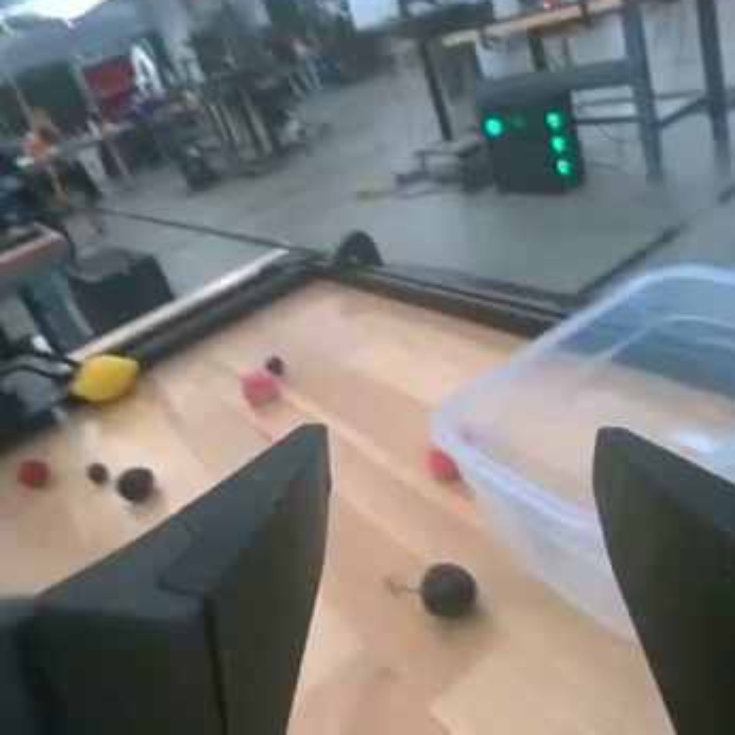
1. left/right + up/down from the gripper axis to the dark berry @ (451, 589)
0.9 centimeters to the right / 15.3 centimeters down
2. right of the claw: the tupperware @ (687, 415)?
yes
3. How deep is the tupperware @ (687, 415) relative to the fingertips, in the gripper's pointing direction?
24.9 centimeters
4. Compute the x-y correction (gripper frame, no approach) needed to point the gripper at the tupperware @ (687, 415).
14.4 centimeters to the right / 11.2 centimeters down
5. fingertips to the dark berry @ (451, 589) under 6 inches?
no
